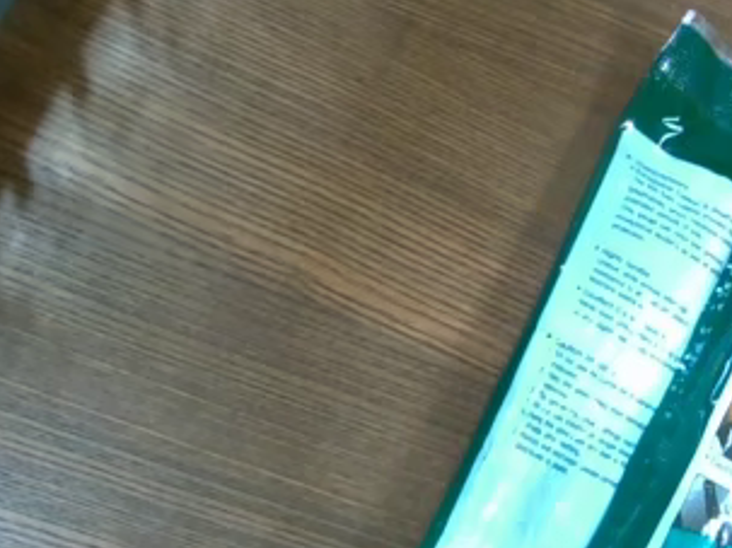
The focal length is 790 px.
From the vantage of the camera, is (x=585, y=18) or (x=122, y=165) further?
(x=585, y=18)

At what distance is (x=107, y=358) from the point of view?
0.253 meters

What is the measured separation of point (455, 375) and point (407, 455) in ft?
0.101

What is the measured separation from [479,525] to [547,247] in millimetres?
94

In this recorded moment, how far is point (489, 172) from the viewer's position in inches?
10.62

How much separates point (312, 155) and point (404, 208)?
0.117 ft

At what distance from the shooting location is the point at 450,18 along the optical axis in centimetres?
27.0

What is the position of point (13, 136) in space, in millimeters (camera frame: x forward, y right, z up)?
(252, -113, 45)

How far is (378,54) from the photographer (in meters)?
0.267

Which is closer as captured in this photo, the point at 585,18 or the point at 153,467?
the point at 153,467

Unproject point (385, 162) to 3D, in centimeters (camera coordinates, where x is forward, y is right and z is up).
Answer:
(26.6, 0.7, 3.8)

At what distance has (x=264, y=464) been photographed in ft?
0.846

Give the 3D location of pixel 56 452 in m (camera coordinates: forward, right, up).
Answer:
(0.251, -0.097, -0.056)

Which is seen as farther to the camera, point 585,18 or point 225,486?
point 585,18

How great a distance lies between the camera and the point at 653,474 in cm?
26.1

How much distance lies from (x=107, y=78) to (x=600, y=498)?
0.695 feet

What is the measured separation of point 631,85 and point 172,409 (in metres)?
0.194

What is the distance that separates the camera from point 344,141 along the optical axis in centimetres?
26.4

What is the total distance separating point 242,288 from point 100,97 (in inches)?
3.07

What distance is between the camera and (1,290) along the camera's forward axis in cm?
25.0

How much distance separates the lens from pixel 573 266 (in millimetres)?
258
